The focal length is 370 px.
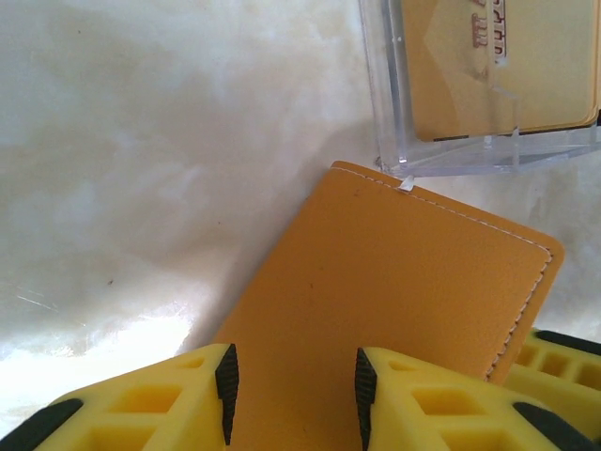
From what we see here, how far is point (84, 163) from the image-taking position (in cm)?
10.4

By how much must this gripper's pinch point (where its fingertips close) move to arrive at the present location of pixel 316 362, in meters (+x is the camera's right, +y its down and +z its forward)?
(0.006, 0.003, 0.010)

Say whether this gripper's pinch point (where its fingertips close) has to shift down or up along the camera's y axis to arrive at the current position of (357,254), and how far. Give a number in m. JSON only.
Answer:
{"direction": "up", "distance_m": 0.026}

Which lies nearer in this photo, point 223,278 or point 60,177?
point 60,177

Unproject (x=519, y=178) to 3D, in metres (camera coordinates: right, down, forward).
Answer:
(0.119, -0.027, 0.194)

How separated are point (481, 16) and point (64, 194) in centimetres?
14.0

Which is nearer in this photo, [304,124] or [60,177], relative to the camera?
[60,177]

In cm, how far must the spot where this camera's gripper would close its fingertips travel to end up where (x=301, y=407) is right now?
1.6

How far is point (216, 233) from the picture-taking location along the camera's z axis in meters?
0.125

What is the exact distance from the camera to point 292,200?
0.445ft

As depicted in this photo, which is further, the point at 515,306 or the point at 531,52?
the point at 531,52

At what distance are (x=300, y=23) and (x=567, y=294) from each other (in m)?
0.237

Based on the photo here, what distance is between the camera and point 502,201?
7.51 inches

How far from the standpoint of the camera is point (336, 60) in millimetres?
134

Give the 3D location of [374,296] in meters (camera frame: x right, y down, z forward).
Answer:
(0.023, 0.019, 0.106)

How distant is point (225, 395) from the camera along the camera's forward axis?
3.28 inches

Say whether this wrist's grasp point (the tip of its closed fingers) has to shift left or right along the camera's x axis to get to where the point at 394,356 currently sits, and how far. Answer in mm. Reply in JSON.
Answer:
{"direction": "right", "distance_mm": 22}

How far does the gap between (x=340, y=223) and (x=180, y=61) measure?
7.0 centimetres

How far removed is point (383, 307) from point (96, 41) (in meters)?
0.108

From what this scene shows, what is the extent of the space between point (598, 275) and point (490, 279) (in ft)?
0.730

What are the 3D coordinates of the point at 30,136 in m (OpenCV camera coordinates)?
(-0.070, -0.024, 0.097)

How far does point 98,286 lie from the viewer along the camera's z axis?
4.37 inches

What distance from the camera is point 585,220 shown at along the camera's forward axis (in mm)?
232

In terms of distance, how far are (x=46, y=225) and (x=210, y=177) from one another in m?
0.049

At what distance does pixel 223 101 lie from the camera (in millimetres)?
118
